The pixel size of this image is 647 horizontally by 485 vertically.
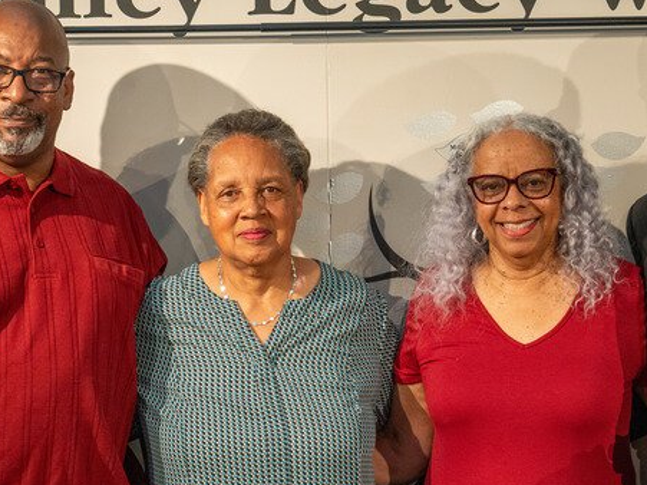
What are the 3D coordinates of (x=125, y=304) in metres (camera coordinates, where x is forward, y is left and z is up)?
(2.92, 0.47, -0.15)

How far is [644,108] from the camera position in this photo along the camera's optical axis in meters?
3.53

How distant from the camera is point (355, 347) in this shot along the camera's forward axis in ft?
9.68

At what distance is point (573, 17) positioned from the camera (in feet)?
11.6

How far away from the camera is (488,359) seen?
2844mm

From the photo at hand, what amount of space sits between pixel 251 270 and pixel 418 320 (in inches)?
17.5

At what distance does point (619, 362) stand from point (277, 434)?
824 mm

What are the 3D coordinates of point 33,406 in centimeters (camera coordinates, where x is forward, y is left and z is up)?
(271, 64, -37)

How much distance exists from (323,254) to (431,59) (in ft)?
2.14

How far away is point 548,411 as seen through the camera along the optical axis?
2.76 metres

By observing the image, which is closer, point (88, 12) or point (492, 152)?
point (492, 152)

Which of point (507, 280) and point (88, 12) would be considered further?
point (88, 12)

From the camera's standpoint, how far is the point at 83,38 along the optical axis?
3577mm

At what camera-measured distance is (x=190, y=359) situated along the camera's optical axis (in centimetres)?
288

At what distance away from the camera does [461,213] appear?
10.0ft

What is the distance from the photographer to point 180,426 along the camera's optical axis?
2.81 m

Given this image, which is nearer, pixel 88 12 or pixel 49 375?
pixel 49 375

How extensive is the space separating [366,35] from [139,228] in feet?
2.98

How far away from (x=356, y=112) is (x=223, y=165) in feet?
2.48

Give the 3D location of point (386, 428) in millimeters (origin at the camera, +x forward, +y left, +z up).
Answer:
(3202, -168, -494)

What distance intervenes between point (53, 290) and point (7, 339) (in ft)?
0.50
